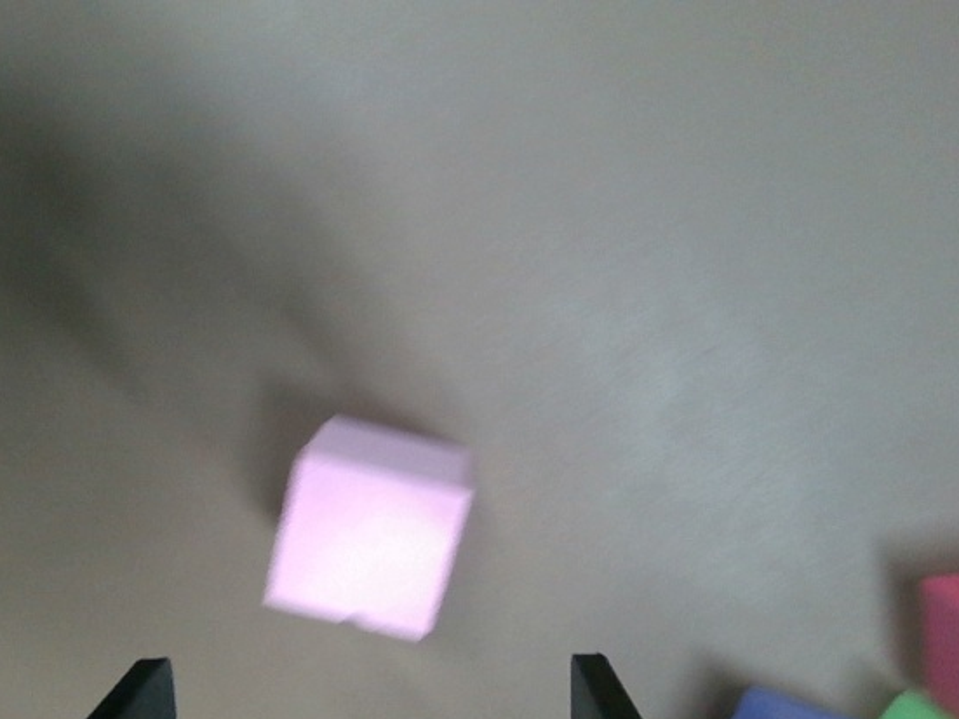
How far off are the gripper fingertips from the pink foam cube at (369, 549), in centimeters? 8.5 cm
